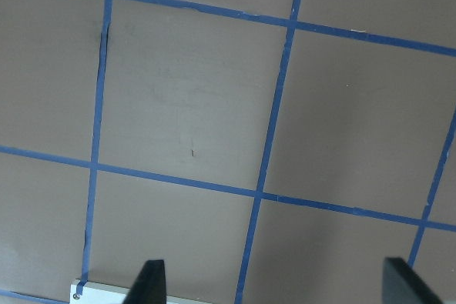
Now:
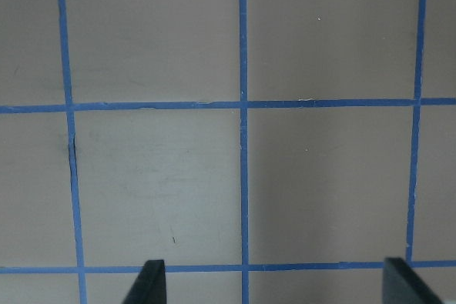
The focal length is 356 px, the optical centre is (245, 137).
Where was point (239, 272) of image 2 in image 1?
[252, 198]
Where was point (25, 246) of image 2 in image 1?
[41, 131]
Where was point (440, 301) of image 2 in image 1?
on the gripper
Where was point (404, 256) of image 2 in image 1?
[420, 214]
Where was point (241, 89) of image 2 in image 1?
[293, 7]
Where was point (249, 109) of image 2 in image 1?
[296, 30]
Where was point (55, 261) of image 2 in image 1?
[69, 152]
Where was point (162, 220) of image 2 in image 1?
[185, 131]
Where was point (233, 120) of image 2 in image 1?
[277, 39]
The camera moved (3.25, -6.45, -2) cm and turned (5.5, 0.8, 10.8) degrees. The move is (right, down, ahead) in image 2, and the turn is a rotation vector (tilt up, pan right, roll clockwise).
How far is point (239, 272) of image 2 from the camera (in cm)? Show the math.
Match in image 1: (252, 198)
Lens distortion: small
With the camera's turn undone = (252, 198) rotated by (-5.5, -0.8, -10.8) degrees = (262, 232)
Parallax in y = 232 − 272 = -40 px
Pixels from centre = 232 − 137 = 95 px
Depth = (focal length × move down − pixels from centre × move ahead) / parallax = (356 × (-6.45) − 95 × (-2)) / (-40) = (-2296.2 − (-190)) / (-40) = -2106.2 / (-40) = 52.7 cm
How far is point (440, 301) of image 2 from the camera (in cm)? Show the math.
Match in image 1: it moves with the camera, so can't triangulate
Depth ≈ 11.3 cm
